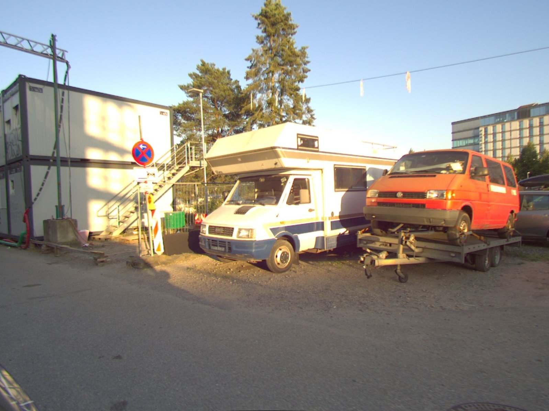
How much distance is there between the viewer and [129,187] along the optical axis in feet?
47.9

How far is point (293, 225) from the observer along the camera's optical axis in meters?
7.09

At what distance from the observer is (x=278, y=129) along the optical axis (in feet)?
22.0

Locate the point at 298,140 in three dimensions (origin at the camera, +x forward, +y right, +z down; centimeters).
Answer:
(680, 46, -126)

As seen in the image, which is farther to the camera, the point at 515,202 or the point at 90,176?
the point at 90,176

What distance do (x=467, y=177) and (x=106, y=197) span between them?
1285 centimetres

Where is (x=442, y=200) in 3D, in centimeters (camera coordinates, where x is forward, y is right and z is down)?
(592, 289, -9)

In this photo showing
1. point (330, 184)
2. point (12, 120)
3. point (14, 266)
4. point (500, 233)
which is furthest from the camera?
point (12, 120)

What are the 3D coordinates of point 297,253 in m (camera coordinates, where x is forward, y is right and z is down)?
(7.11, 0.48, 0.97)

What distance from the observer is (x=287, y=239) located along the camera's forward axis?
7333 millimetres

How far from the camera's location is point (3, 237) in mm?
13732

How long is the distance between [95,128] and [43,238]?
462 centimetres

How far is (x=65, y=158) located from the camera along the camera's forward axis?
12.7 m

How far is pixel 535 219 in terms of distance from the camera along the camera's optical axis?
9336mm

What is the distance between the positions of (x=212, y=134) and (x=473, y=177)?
32982 millimetres

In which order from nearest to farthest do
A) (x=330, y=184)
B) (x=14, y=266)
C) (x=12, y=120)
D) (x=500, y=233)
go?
(x=330, y=184), (x=500, y=233), (x=14, y=266), (x=12, y=120)

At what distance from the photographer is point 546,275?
654cm

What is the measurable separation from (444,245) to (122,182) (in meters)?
12.7

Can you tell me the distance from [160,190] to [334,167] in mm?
9455

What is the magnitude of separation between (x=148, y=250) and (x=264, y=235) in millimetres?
4384

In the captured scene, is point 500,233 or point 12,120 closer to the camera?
point 500,233

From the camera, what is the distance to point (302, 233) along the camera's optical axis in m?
7.23
